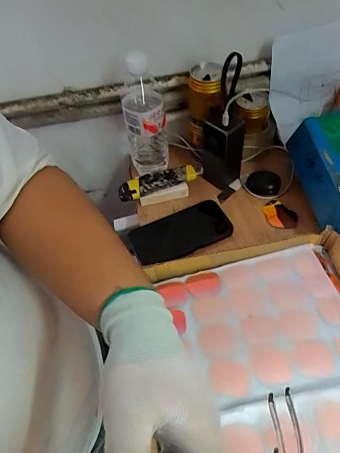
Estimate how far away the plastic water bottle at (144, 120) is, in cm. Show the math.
Opposite edges: (133, 51), (154, 171)
Actual span ≈ 20.8 cm
Span in pixels = √((154 - 133)² + (171 - 51)²) = 122 px
Focal length ≈ 350 px
Depth = focal length · actual span / span in pixels = 350 · 20.8 / 122 = 59.7 cm
